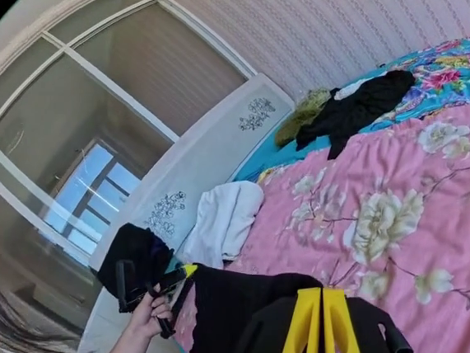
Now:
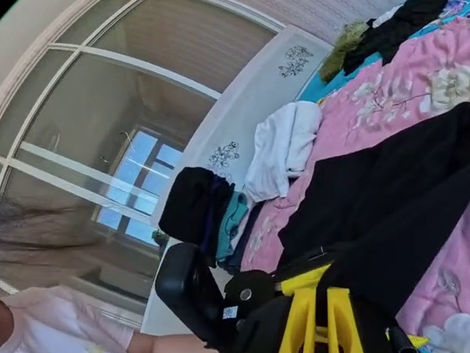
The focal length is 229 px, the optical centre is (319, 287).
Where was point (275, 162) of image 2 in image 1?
[212, 244]
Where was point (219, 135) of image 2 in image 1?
[168, 182]
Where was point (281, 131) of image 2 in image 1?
[223, 211]
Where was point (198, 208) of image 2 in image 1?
[136, 271]
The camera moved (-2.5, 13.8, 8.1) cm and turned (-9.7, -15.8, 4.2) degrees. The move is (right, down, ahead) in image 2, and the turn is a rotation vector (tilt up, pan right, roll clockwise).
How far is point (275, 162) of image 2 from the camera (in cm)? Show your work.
Same point in image 1: (212, 244)
Lens distortion: too large to triangulate
Depth ≈ 61.8 cm
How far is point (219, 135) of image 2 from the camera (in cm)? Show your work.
Same point in image 1: (168, 182)
Lens distortion: too large to triangulate
Depth ≈ 111.8 cm
